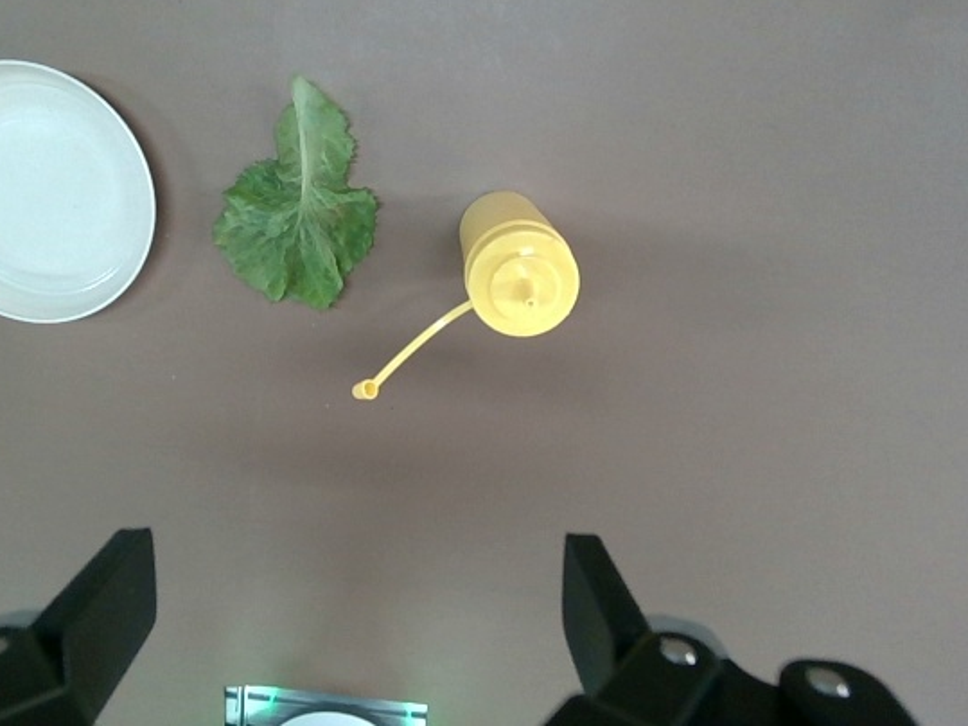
If the green lettuce leaf were shoved to the left across the picture, would it head toward the edge or the middle?

The edge.

Is it wrong to say the green lettuce leaf isn't to the left of the yellow squeeze bottle at column 516, row 263?

Yes.

To spot the cream-white plate at column 26, row 189 near the end of an edge-to-edge sweep of the photo, should the sweep begin at the right or left edge?

Right.

